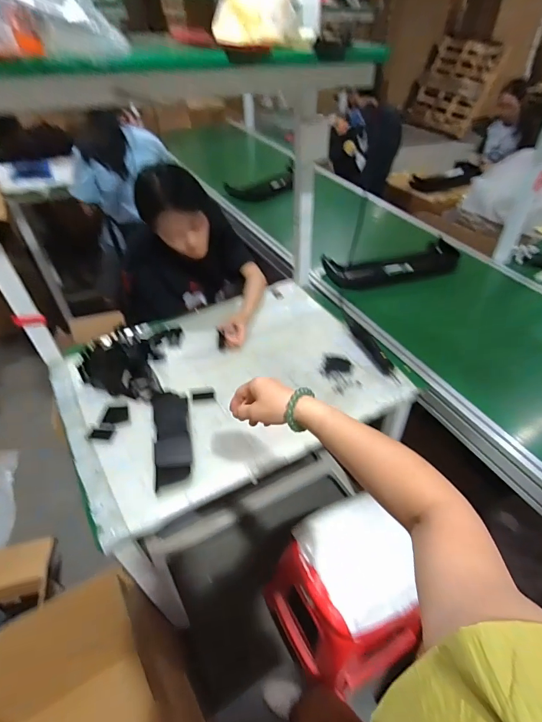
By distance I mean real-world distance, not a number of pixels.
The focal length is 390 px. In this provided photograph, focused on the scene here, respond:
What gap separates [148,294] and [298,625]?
107.8 centimetres

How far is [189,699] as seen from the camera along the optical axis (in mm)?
799

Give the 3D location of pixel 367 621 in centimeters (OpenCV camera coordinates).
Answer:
(21.1, 57.2, 75.5)

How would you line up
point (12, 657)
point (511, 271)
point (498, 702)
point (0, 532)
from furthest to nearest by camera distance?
point (0, 532) > point (511, 271) > point (12, 657) > point (498, 702)

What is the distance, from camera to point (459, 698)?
15.5cm

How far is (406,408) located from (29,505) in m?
1.51

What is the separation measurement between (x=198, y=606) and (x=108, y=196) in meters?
1.74

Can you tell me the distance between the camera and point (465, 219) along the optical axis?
7.711 feet

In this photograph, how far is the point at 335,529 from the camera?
93.5 centimetres

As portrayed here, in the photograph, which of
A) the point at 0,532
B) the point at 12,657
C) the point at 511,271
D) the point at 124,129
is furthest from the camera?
the point at 124,129

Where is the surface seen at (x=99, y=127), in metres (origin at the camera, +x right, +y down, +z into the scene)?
(-0.660, -0.895, 1.739)

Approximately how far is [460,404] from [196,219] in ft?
2.60

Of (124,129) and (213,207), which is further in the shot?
(124,129)

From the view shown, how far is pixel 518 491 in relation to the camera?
0.77 m

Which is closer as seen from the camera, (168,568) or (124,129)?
(168,568)

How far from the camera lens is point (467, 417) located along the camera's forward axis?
0.86 meters

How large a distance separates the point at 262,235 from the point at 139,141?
31.74 inches

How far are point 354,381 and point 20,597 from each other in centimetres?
135.3

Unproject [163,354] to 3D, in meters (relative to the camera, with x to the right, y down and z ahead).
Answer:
(-0.275, -0.005, 1.054)

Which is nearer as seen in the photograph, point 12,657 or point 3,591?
point 12,657

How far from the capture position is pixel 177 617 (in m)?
1.16

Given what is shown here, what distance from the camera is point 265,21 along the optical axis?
706 millimetres

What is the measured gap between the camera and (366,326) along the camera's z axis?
110.1cm
